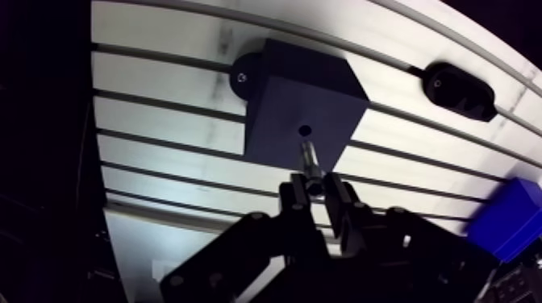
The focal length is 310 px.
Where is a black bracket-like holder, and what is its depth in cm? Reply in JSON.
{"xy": [296, 83], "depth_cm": 19.7}
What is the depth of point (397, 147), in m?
0.33
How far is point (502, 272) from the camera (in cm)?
295.6
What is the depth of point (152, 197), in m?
0.38
